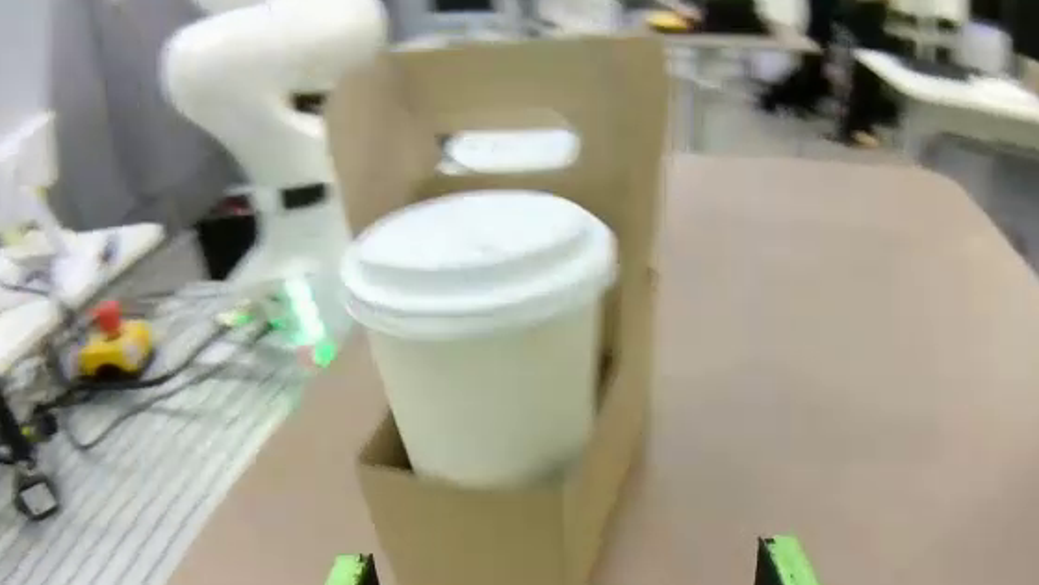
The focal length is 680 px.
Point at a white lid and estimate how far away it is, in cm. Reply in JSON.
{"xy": [461, 264], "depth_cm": 19.1}
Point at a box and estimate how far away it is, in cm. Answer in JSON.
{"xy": [492, 556], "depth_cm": 26.3}
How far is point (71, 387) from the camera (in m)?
0.75
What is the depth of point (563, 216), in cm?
22.0
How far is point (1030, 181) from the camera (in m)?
3.42
